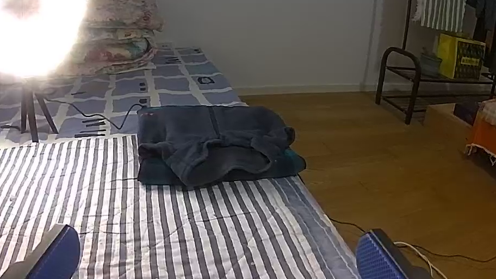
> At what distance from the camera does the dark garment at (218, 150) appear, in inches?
About 27.1 in.
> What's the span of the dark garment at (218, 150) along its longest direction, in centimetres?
About 31.2 cm.
